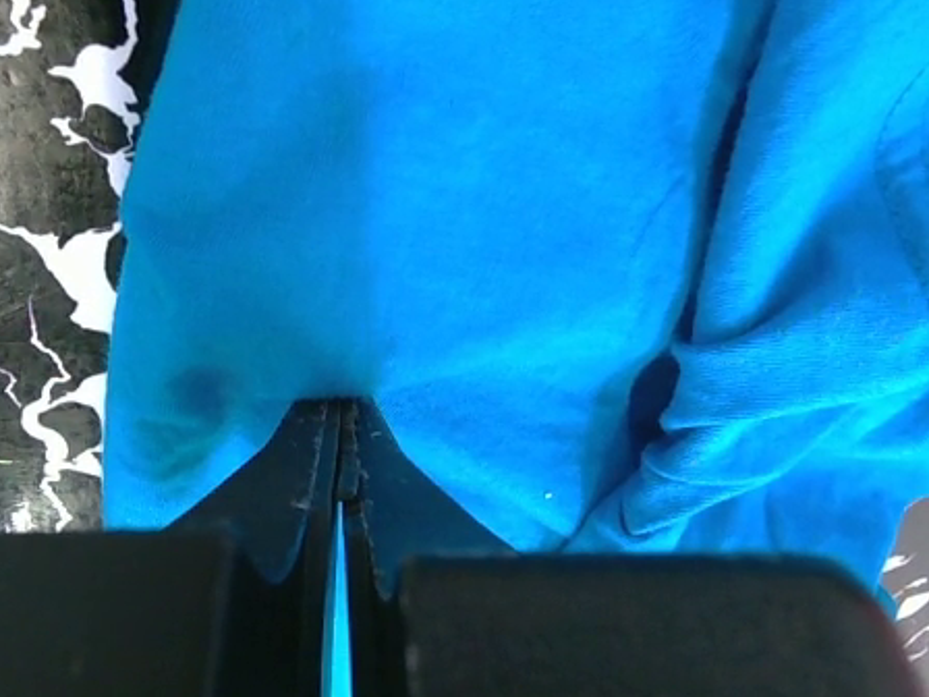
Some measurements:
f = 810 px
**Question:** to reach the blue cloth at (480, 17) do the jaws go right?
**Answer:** Yes

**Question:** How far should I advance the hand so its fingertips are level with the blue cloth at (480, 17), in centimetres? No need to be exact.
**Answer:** 2 cm

